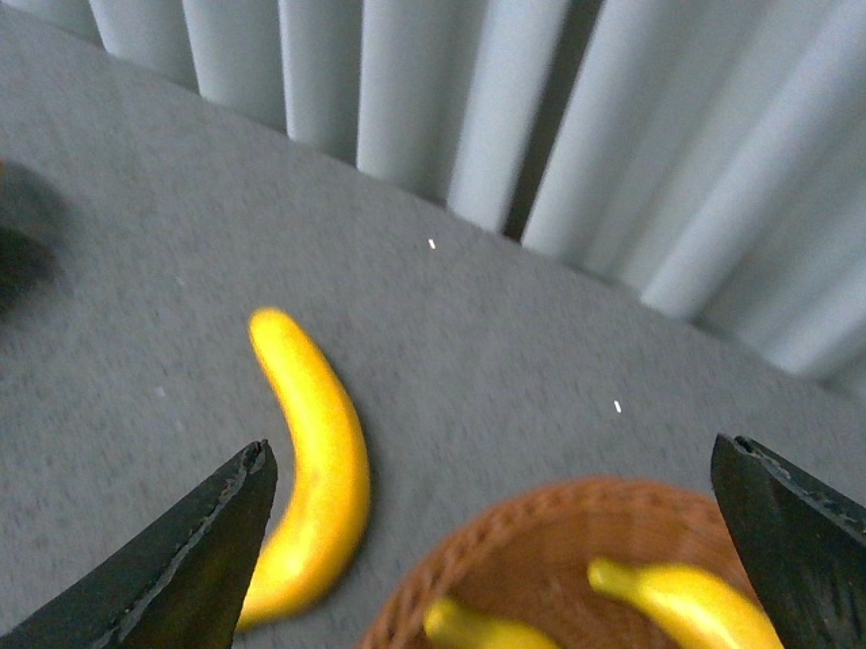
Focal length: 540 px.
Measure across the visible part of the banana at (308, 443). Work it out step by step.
Actual span ≈ 14.8 cm
Edge pixels: (302, 609), (312, 339)
Span in the image = √((312 - 302)² + (609 - 339)²) = 270 px
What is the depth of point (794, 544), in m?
0.080
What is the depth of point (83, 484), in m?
0.287
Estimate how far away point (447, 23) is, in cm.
40.8
